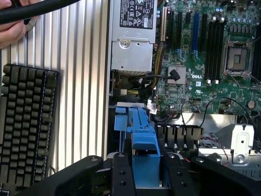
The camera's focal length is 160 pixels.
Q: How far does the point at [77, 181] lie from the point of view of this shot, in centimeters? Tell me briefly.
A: 8.7 centimeters or so.
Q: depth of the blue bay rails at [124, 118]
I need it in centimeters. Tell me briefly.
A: Its depth is about 26.6 centimeters.
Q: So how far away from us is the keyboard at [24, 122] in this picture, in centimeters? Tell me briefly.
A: Roughly 37.8 centimeters from the viewpoint.
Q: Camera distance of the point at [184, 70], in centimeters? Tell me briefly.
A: I'd say 39.5 centimeters.
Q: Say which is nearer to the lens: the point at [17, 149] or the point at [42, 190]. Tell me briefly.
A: The point at [42, 190].
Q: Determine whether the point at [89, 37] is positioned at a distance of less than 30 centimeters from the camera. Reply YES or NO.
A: NO
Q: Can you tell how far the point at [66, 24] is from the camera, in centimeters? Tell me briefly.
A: 39.9 centimeters from the camera.
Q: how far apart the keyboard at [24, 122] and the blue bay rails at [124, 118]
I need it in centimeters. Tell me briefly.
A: Close to 26.7 centimeters.
